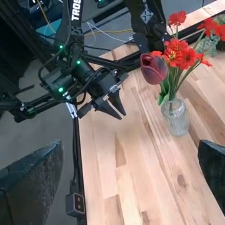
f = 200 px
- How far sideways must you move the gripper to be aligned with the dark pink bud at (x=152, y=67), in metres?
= right 0.041
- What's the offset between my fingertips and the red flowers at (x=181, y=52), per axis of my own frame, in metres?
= right 0.105, up 0.031, forward 0.272
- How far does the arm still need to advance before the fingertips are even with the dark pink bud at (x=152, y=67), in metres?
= 0.189
